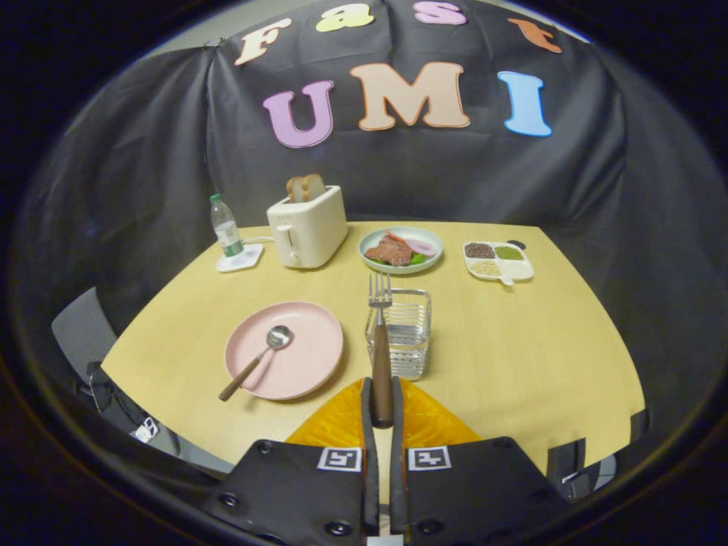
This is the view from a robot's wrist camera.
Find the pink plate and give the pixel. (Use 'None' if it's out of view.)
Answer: <303, 345>
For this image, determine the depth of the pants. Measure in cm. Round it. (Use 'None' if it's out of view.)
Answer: None
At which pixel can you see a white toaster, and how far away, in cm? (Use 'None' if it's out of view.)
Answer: <306, 226>, 51 centimeters
